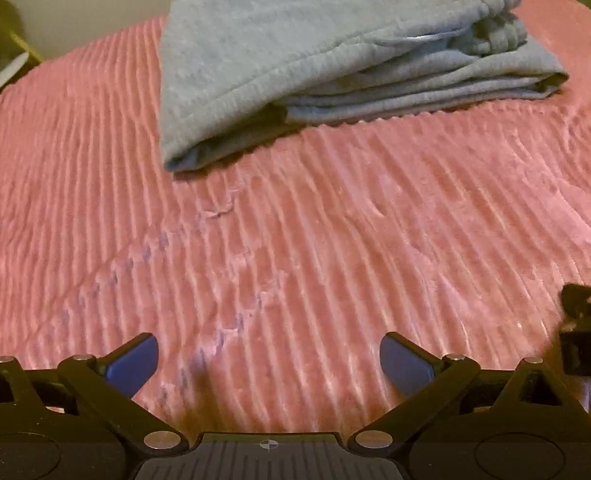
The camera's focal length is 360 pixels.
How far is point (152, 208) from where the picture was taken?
239mm
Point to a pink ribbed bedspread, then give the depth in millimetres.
(267, 244), 211mm
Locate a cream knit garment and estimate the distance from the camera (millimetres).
not in this picture
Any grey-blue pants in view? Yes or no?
yes
